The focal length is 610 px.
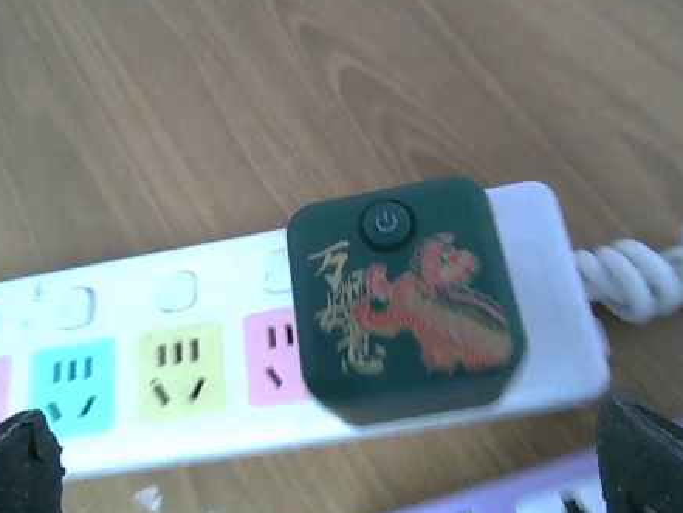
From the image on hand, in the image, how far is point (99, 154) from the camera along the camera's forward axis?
295 mm

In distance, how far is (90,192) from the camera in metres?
0.288

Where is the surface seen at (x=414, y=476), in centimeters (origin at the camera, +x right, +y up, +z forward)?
(2.6, -7.9, 22.2)

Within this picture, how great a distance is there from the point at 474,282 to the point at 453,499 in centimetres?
7.9

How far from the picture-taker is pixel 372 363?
150 millimetres

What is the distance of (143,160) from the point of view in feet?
0.949

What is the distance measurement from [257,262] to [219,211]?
0.182ft

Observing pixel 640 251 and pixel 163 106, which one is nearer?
pixel 640 251

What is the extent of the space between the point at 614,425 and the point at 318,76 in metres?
0.233

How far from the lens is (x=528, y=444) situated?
0.220m

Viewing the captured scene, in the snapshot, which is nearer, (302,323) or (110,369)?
(302,323)

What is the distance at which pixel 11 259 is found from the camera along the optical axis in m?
0.282

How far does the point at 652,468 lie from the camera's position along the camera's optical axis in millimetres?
84

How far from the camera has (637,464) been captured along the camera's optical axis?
0.288 ft

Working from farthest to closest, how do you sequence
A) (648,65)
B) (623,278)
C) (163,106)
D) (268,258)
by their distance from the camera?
(163,106) > (648,65) > (268,258) > (623,278)

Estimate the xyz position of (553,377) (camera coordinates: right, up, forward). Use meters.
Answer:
(0.068, -0.039, 0.198)

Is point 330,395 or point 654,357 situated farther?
point 654,357

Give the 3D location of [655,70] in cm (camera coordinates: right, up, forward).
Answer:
(13.7, 8.1, 26.3)

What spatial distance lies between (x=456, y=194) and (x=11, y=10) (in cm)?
31.3

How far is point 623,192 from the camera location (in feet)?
0.809

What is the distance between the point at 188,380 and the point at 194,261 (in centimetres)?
4.5

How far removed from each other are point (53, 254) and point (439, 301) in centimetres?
20.3

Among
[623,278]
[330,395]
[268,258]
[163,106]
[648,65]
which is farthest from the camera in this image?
[163,106]
